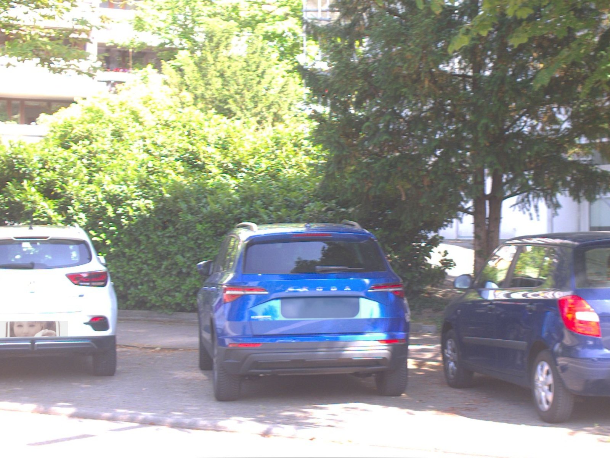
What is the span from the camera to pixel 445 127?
1649 cm

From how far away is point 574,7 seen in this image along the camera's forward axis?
47.7 feet

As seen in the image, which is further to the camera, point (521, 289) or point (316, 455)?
point (521, 289)

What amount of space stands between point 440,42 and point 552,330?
5788 millimetres

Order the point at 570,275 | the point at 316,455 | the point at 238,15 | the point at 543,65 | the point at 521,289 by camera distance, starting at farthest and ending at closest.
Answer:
the point at 238,15 → the point at 543,65 → the point at 521,289 → the point at 570,275 → the point at 316,455

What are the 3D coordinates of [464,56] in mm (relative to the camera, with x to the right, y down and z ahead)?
(1910, -2043, 15599)

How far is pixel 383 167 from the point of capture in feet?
57.9

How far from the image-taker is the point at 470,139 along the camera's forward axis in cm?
1679

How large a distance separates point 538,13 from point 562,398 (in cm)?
543

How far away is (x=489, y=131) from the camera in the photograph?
16126 mm

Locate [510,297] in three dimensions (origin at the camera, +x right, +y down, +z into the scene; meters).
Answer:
(1.77, 0.59, 11.25)

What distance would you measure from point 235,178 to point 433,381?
9.89m

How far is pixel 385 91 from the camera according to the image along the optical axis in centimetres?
1704

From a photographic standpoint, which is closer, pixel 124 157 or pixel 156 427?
pixel 156 427

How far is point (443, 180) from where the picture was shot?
59.1ft

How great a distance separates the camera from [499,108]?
15.7 m

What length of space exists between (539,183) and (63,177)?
9221mm

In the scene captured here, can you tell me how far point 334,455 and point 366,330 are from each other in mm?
2366

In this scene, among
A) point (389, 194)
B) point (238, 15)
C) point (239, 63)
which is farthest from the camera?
point (238, 15)

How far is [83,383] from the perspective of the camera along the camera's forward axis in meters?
13.3

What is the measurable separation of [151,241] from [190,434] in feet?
35.3

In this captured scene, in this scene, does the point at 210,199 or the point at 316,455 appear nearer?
the point at 316,455

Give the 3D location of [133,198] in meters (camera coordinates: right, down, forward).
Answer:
(-2.78, -0.49, 21.19)
